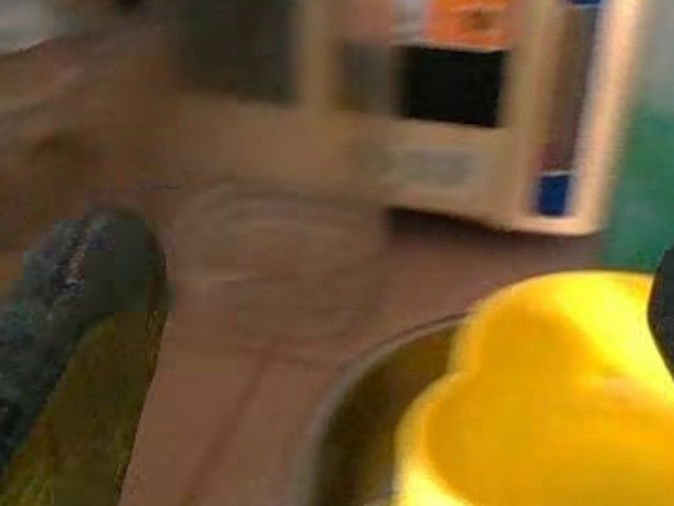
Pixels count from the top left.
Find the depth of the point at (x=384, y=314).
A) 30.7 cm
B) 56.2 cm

A

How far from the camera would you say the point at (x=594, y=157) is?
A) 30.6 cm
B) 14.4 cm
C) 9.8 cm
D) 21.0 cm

A

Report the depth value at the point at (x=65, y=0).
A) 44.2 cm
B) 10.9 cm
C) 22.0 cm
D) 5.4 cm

C

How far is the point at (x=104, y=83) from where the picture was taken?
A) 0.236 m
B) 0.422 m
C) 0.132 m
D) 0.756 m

A

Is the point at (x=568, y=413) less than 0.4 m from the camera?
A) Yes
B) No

A

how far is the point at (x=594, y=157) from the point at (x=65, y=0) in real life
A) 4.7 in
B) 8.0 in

B

